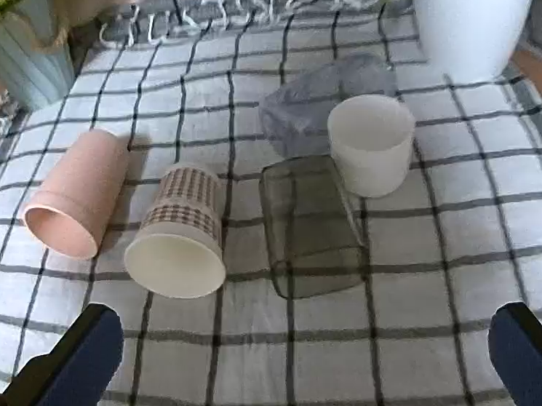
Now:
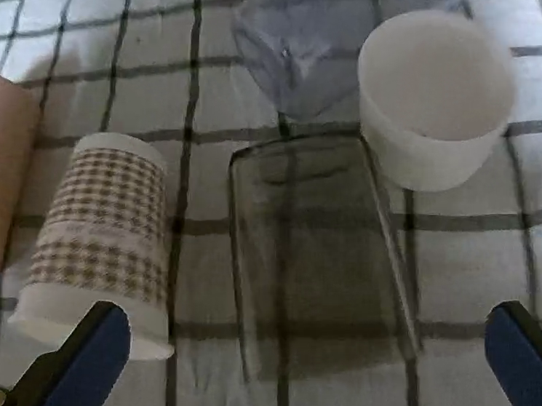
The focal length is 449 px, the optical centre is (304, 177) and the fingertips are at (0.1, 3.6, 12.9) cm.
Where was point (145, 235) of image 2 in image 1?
[212, 215]
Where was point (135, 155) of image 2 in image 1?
[206, 173]
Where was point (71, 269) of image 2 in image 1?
[172, 226]
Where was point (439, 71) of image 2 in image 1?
[370, 122]
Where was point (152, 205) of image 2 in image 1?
[215, 202]
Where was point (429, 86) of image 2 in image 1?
[365, 129]
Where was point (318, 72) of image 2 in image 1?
[309, 138]
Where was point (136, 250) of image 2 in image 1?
[209, 219]
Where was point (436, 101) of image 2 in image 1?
[368, 136]
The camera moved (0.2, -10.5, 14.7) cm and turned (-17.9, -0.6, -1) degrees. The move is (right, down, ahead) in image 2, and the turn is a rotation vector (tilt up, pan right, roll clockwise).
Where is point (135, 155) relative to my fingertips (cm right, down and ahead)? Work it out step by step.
Match in image 1: (206, 173)
Lens distortion: small
Without the rotation = (206, 173) rotated by (17.9, 0.6, 1) degrees = (207, 26)
Parallax in y = 26 − 155 = -129 px
Pixels from centre = 26 − 177 = -151 px
Depth = (focal length × move down − pixels from centre × move ahead) ÷ parallax = (449 × (-10.5) − (-151) × 14.7) ÷ (-129) = (-4714.5 − (-2219.7)) ÷ (-129) = -2494.8 ÷ (-129) = 19.3 cm
Right of the camera ≈ -7.7 cm
Down from the camera ≈ -1.0 cm
Offset = (right, down, depth) − fingertips = (-7.7, -1.0, 19.3) − (0.1, 3.6, 12.9) = (-7.8, -4.6, 6.4) cm
Between the fingers? no
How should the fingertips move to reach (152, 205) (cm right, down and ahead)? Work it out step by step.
Match in image 1: (215, 202)
Lens distortion: small
Without the rotation = (215, 202) rotated by (17.9, 0.6, 1) degrees = (218, 58)
Parallax in y = 58 − 205 = -147 px
Pixels from centre = 58 − 177 = -119 px
Depth = (focal length × move down − pixels from centre × move ahead) ÷ parallax = (449 × (-10.5) − (-119) × 14.7) ÷ (-147) = (-4714.5 − (-1749.3)) ÷ (-147) = -2965.2 ÷ (-147) = 20.2 cm
Right of the camera ≈ -7.1 cm
Down from the camera ≈ 1.3 cm
Offset = (right, down, depth) − fingertips = (-7.1, 1.3, 20.2) − (0.1, 3.6, 12.9) = (-7.2, -2.3, 7.3) cm
Between the fingers? no
